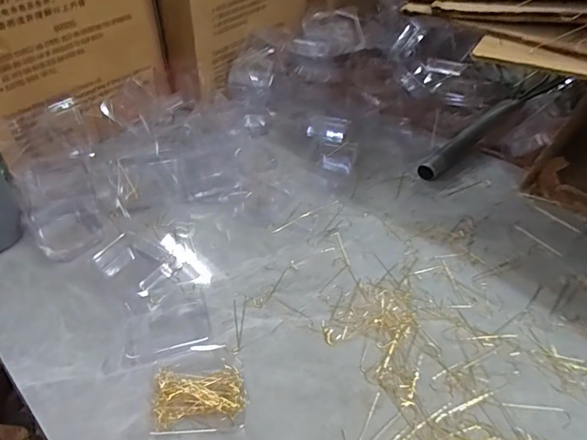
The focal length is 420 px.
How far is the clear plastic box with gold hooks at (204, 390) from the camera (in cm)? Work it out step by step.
Opposite edges: (149, 398), (247, 398)
Physical size ≈ 8.1 cm
Size in pixels = 247 − 149 = 98 px
Depth = focal length × physical size / size in pixels = 420 × 8.1 / 98 = 34.7 cm
